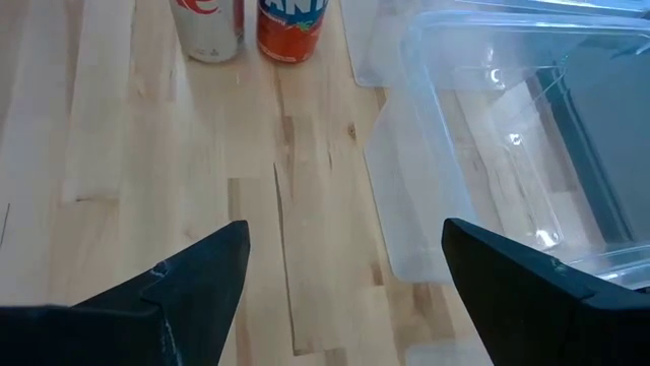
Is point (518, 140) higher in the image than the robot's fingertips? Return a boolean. true
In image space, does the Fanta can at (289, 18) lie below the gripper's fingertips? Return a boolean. false
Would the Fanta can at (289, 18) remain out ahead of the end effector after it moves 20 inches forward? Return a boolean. false
